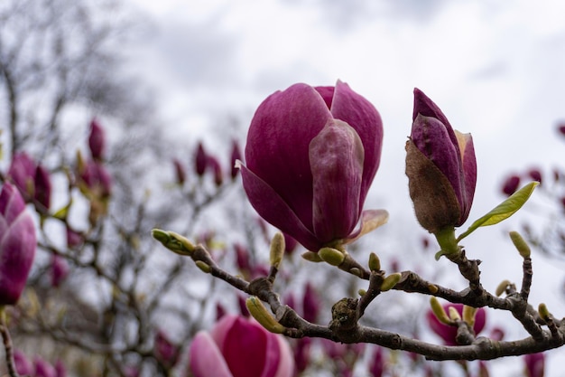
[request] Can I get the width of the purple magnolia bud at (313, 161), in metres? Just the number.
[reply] 0.077
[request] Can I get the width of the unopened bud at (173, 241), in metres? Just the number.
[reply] 0.010
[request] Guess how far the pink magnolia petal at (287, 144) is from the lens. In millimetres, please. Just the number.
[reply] 407
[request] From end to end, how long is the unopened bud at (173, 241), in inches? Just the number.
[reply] 1.0
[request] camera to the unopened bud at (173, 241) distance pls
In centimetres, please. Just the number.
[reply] 44.6
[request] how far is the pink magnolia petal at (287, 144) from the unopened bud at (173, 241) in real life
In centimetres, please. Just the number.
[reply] 8.6
